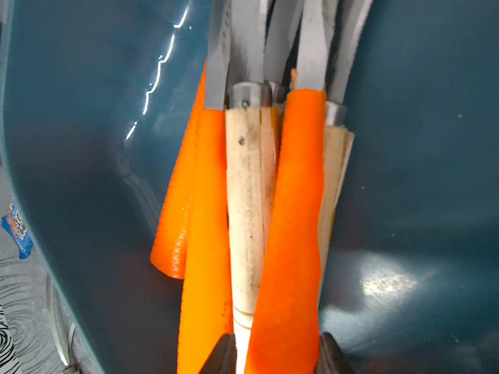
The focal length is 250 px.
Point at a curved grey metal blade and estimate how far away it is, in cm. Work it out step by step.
Pixel: (319, 30)
Opposite edges: (301, 30), (333, 35)
Apparent span = sqrt((333 - 301)^2 + (35 - 30)^2) = 32 px
Physical span: about 1.1 cm
Depth = focal length * physical span / apparent span = 250 * 1.1 / 32 = 8.6 cm
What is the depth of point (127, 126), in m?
0.176
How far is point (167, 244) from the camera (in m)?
0.161
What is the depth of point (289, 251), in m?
0.086
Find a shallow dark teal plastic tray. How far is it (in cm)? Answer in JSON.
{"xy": [481, 310], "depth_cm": 10.1}
